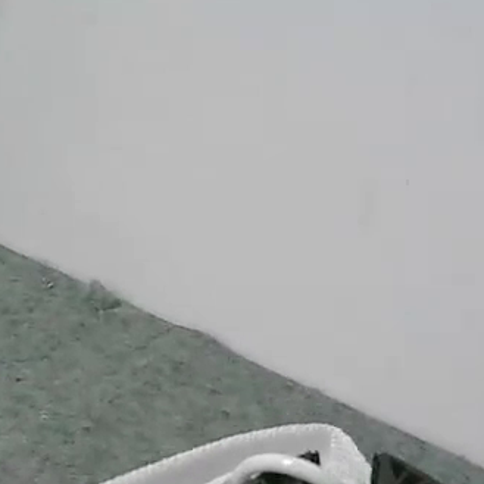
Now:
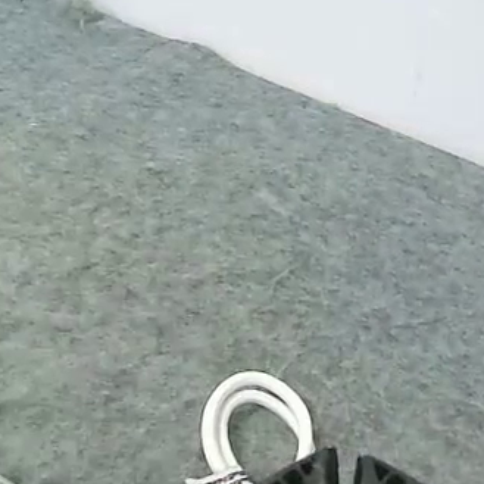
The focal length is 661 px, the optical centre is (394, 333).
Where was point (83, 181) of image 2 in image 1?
[82, 475]
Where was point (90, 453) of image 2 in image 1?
out of view
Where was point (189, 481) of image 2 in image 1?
out of view
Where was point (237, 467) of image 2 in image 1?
out of view
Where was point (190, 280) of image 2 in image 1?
out of view
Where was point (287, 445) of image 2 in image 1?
out of view
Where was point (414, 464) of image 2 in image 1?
out of view
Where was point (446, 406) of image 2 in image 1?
out of view
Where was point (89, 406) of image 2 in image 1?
out of view
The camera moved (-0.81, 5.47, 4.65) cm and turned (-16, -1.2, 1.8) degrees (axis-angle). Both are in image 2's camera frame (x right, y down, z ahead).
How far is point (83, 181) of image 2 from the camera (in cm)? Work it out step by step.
In image 1: (82, 475)
Lens distortion: small
With the camera's turn undone = (82, 475) rotated by (16, 1.2, -1.8) degrees = (107, 297)
Disparity in y = 297 - 181 = 116 px
Pixels from centre = 297 - 333 = -36 px
Depth = (focal length * move down - pixels from centre * move ahead) / disparity = (661 * 5.47 - (-36) * 4.65) / 116 = (3615.67 - (-167.4)) / 116 = 3783.07 / 116 = 32.6 cm
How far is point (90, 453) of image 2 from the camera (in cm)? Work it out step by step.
In image 1: out of view, so can't triangulate
Depth by eye: about 24.5 cm
